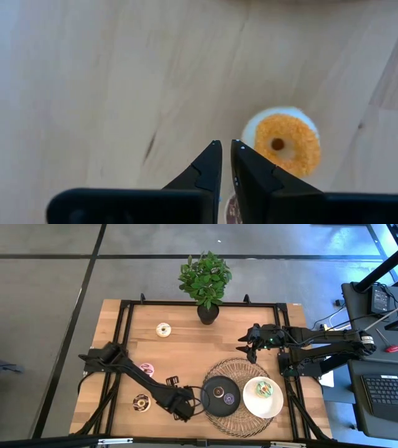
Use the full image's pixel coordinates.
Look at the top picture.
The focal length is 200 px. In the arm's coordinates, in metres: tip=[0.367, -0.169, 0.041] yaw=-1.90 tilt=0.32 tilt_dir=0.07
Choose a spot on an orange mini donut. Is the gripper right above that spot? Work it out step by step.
Orange mini donut: pixel (281, 142)
Where the gripper would land: (222, 134)
Offset right in the image ≈ 0.038 m
Offset up in the image ≈ -0.001 m
Image right, in the arm's axes = (cos(yaw), sin(yaw)) = (cos(-1.90), sin(-1.90)) = (-0.323, -0.946)
Image up, in the arm's axes = (-sin(yaw), cos(yaw)) = (0.946, -0.323)
Move = offset right * image right + offset up * image up = 0.038 * (-0.323, -0.946) + (-0.001) * (0.946, -0.323) = (-0.013, -0.036) m
Goal = tip + move = (0.367, -0.169) + (-0.013, -0.036) = (0.354, -0.205) m
Length of the move = sqrt((-0.013)^2 + (-0.036)^2) = 0.038 m
Lined up (within 0.02 m)? 0.038 >= 0.02, so no
